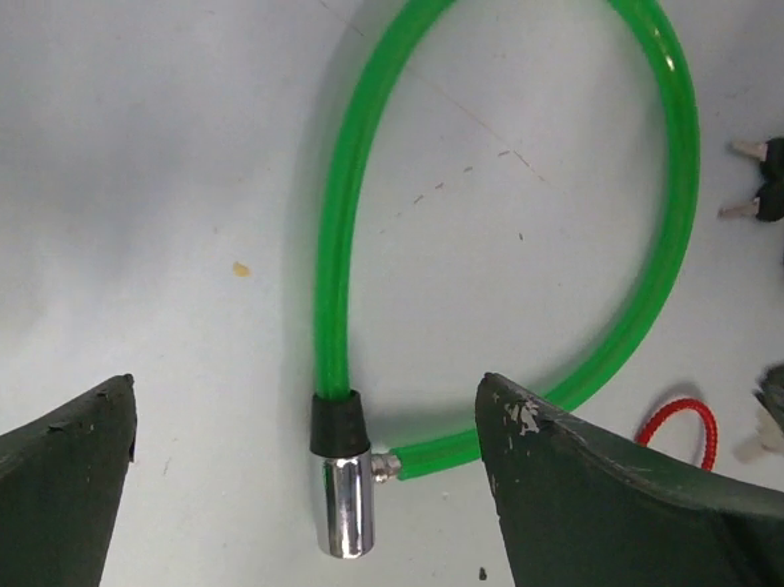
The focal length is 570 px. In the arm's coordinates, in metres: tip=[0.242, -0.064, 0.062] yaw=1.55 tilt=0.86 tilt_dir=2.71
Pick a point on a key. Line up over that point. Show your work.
Key: pixel (771, 202)
Going straight down, the gripper lands at: (243, 362)
Error right in the picture ≈ 0.297 m
Error up in the picture ≈ 0.066 m
Picture right, in the arm's axes = (cos(yaw), sin(yaw)) = (cos(1.55), sin(1.55)) = (0.021, 1.000)
Picture up, in the arm's axes = (-sin(yaw), cos(yaw)) = (-1.000, 0.021)
Move = error right * picture right + error up * picture up = 0.297 * (0.021, 1.000) + 0.066 * (-1.000, 0.021) = (-0.060, 0.298) m
New position = tip + move = (0.242, -0.064) + (-0.060, 0.298) = (0.182, 0.234) m
Distance to move = sqrt((-0.060)^2 + 0.298^2) = 0.304 m
Lined up before the move (within 0.02 m)? 0.304 >= 0.02, so no
